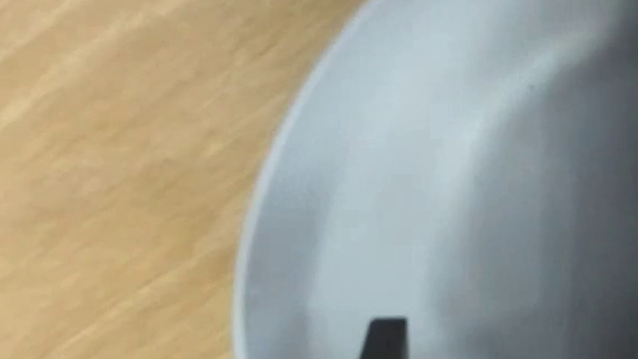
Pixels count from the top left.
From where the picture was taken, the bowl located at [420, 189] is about 18.3 centimeters away.
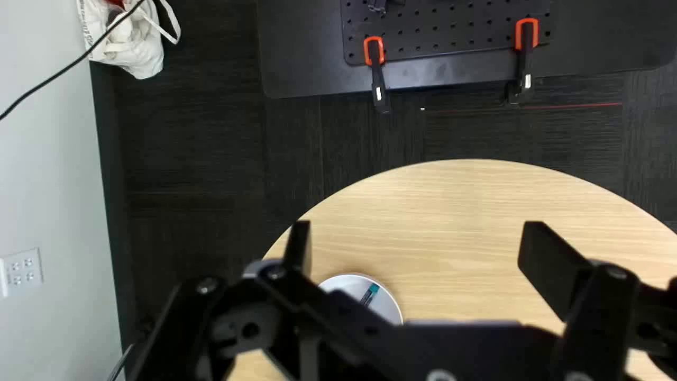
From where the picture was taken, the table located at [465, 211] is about 65.3 centimeters away.
